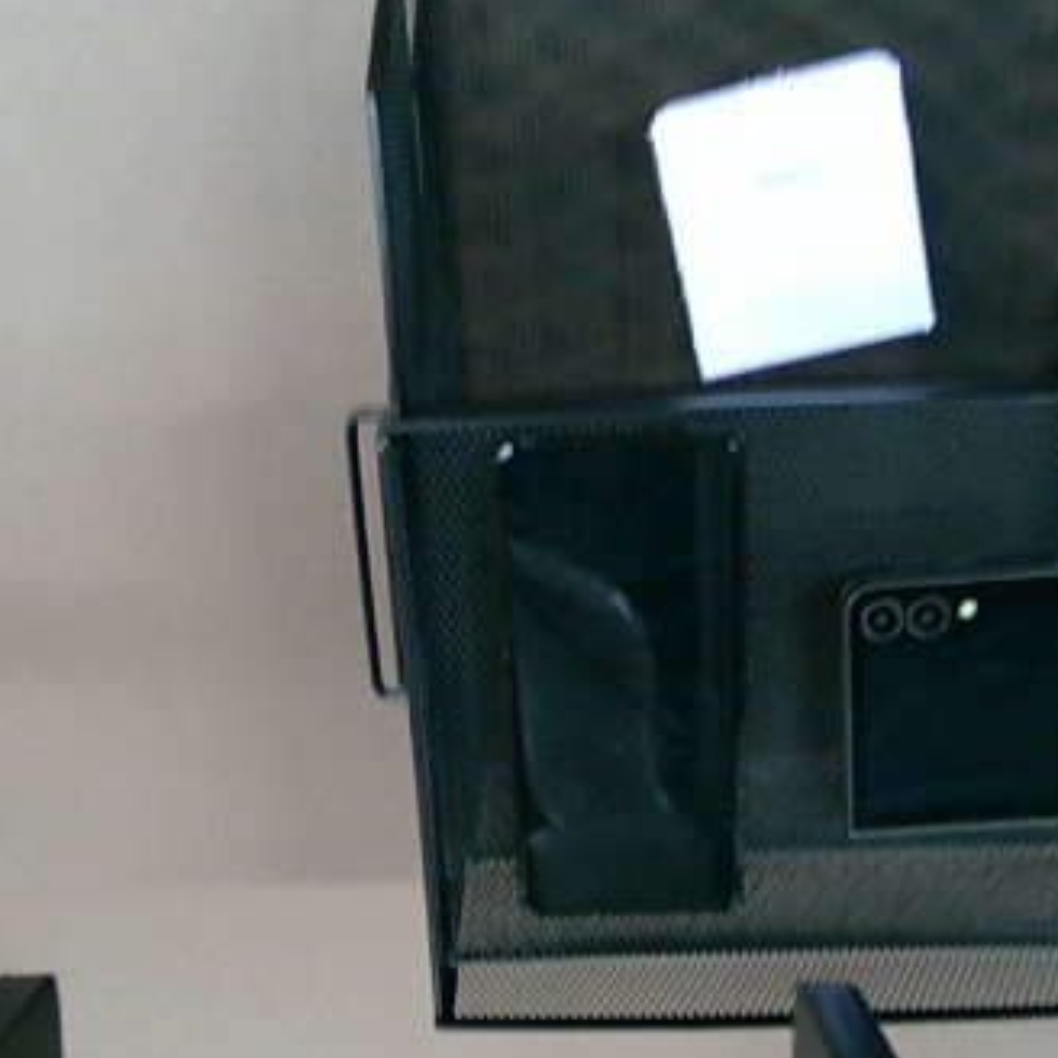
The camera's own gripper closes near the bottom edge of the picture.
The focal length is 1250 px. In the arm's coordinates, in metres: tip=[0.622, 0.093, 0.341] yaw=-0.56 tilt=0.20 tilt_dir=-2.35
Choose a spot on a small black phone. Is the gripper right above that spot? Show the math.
Small black phone: at (969, 669)
Going straight down, the gripper lands at: (506, 548)
Offset right in the picture ≈ 0.135 m
Offset up in the picture ≈ -0.037 m
Picture right, in the arm's axes = (cos(yaw), sin(yaw)) = (cos(-0.56), sin(-0.56)) = (0.847, -0.531)
Picture up, in the arm's axes = (-sin(yaw), cos(yaw)) = (0.531, 0.847)
Move = offset right · picture right + offset up · picture up = 0.135 · (0.847, -0.531) + (-0.037) · (0.531, 0.847) = (0.095, -0.103) m
Goal = tip + move = (0.622, 0.093) + (0.095, -0.103) = (0.717, -0.010) m
Distance to move = √(0.095² + (-0.103)²) = 0.140 m
Lined up (within 0.02 m)? 0.140 ≥ 0.02, so no
